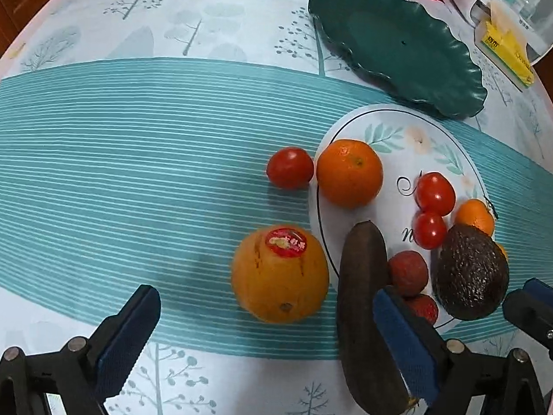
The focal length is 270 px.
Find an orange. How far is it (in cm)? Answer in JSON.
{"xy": [348, 169], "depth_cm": 15.5}
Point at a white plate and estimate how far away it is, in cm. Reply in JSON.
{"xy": [411, 143], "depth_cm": 20.9}
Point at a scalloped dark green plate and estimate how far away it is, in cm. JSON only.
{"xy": [387, 37], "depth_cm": 24.2}
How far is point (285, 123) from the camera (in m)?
0.20
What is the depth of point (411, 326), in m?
0.08
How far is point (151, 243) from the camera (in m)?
0.17
